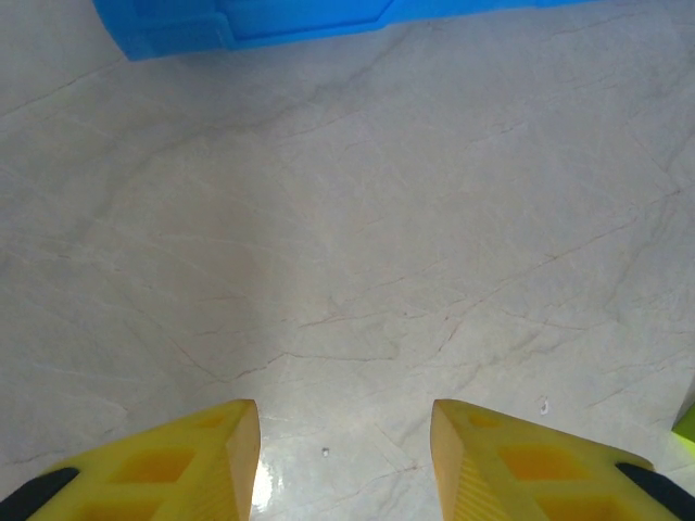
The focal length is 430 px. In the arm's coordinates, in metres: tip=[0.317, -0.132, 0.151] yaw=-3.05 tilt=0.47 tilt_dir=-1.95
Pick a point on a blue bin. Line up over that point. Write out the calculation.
Blue bin: at (148, 27)
Going straight down, the gripper lands at: (286, 319)
Offset right in the image ≈ -0.053 m
Offset up in the image ≈ 0.118 m
Image right, in the arm's axes = (cos(yaw), sin(yaw)) = (cos(-3.05), sin(-3.05)) = (-0.996, -0.091)
Image up, in the arm's axes = (-sin(yaw), cos(yaw)) = (0.091, -0.996)
Move = offset right · image right + offset up · image up = -0.053 · (-0.996, -0.091) + 0.118 · (0.091, -0.996) = (0.064, -0.113) m
New position = tip + move = (0.317, -0.132) + (0.064, -0.113) = (0.381, -0.245) m
Distance to move = √(0.064² + (-0.113)²) = 0.130 m
Lined up already (within 0.02 m)? 0.130 ≥ 0.02, so no
